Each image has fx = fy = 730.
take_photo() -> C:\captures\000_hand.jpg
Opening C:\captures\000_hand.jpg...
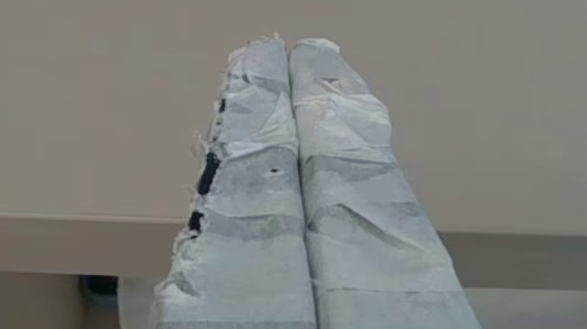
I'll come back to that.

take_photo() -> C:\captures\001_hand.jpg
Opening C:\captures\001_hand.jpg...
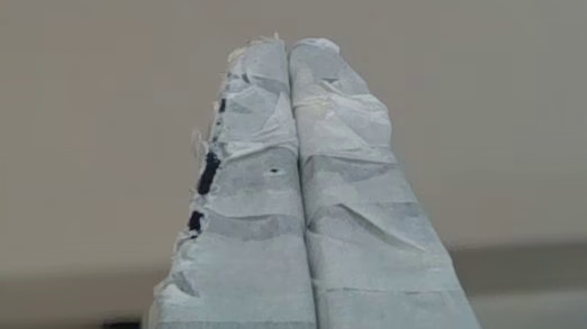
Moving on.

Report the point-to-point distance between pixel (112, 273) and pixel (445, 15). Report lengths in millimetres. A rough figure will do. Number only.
159
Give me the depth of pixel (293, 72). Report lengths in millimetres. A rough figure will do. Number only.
126
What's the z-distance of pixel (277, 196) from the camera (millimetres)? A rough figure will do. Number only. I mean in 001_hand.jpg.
100
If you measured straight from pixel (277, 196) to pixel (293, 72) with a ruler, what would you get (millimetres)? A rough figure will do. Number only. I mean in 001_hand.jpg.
32
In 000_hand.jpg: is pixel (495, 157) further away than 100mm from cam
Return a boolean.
True
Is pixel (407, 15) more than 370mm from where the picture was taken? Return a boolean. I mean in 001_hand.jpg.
False
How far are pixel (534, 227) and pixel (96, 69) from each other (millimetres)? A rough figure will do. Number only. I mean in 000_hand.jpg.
155
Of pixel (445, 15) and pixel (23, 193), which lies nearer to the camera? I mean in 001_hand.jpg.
pixel (23, 193)
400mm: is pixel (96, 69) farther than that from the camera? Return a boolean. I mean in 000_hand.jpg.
False
